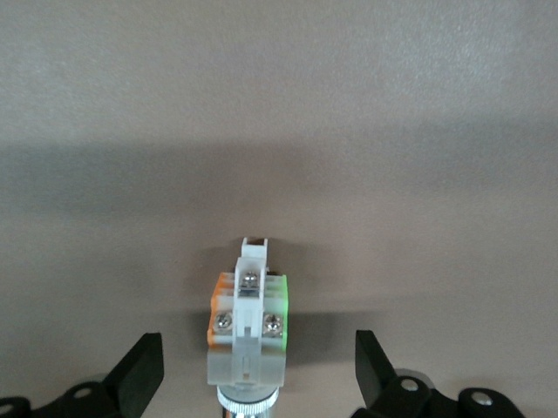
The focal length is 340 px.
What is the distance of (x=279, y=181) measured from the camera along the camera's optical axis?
0.468 feet

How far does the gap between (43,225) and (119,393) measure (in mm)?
81

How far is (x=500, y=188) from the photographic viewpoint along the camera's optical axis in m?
0.146

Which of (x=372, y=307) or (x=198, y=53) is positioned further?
(x=372, y=307)

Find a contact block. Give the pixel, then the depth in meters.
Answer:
(248, 331), 0.124 meters

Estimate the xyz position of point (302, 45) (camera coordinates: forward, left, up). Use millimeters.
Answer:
(128, -8, 64)

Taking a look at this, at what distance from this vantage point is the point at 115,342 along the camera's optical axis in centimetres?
16.3

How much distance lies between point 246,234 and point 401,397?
0.084 metres

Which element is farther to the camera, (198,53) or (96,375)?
(96,375)

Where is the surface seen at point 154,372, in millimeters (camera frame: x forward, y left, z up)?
(142, 54, -67)

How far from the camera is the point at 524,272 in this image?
15.7cm

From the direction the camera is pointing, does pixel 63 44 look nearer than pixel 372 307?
Yes

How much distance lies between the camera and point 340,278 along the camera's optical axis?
15.6 centimetres

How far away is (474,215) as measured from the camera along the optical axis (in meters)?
0.149

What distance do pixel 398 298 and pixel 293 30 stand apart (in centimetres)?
12.5

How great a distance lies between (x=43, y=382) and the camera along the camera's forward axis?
0.168m

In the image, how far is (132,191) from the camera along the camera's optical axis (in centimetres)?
14.2

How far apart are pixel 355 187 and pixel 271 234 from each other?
0.041 m
